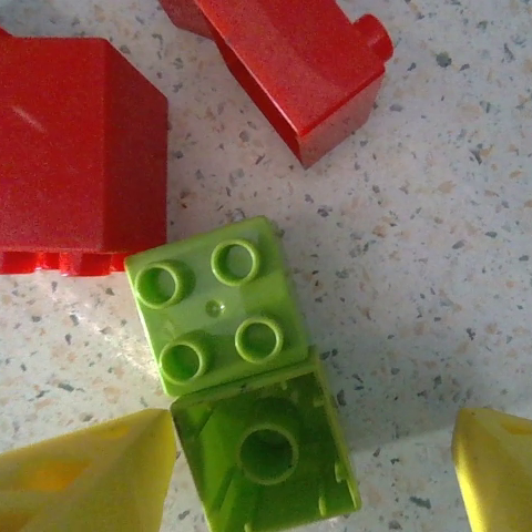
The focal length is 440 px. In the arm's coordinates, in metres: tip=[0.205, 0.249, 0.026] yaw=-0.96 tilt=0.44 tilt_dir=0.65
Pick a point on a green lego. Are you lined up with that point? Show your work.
Green lego: pixel (264, 446)
Spot straight below the gripper: (312, 431)
Offset right in the image: about -0.011 m
Offset up in the image: about -0.003 m
Image right, in the arm's axes = (cos(yaw), sin(yaw)) = (cos(-0.96), sin(-0.96)) = (0.574, -0.819)
Image up, in the arm's axes = (-sin(yaw), cos(yaw)) = (0.819, 0.574)
Move = offset right * image right + offset up * image up = -0.011 * (0.574, -0.819) + (-0.003) * (0.819, 0.574) = (-0.009, 0.007) m
Target = tip + move = (0.205, 0.249) + (-0.009, 0.007) = (0.196, 0.256) m
Length of the move = sqrt((-0.009)^2 + 0.007^2) = 0.011 m
Lined up (within 0.02 m)? 0.011 < 0.02, so yes
